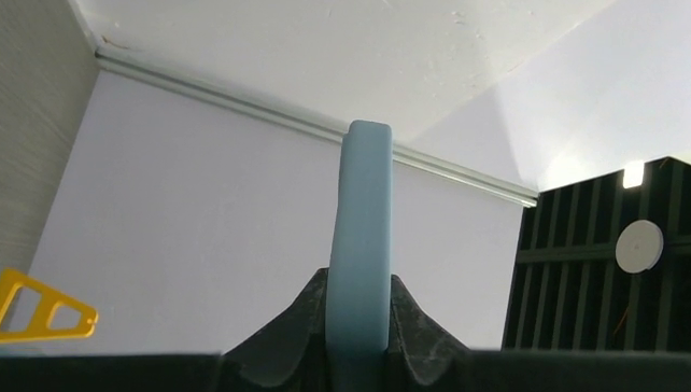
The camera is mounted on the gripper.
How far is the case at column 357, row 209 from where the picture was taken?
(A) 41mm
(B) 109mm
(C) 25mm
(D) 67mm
B
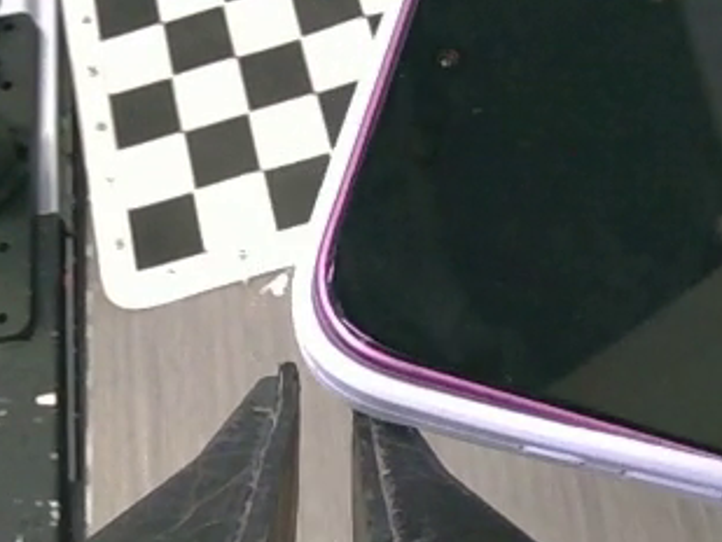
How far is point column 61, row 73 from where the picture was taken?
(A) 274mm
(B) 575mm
B
